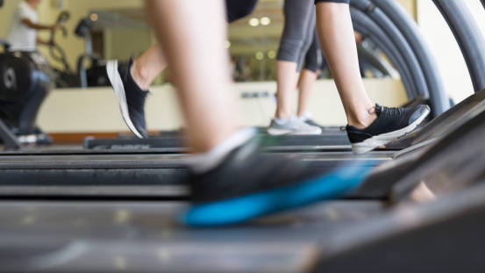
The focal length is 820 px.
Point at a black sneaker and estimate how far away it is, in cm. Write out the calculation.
Pixel: (263, 184)
Opposite edges: (191, 197), (372, 168)
Apparent size = sqrt((372 - 191)^2 + (197 - 168)^2) = 183 px
Actual size ≈ 25.7 cm
Depth = focal length * actual size / apparent size = 820 * 25.7 / 183 = 115.2 cm
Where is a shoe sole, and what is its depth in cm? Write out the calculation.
Pixel: (275, 199)
Opposite edges: (179, 220), (374, 168)
Apparent size = sqrt((374 - 179)^2 + (220 - 168)^2) = 202 px
Actual size ≈ 28.3 cm
Depth = focal length * actual size / apparent size = 820 * 28.3 / 202 = 114.9 cm
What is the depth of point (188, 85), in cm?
116.3
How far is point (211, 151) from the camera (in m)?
1.159
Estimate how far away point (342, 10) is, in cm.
157.6
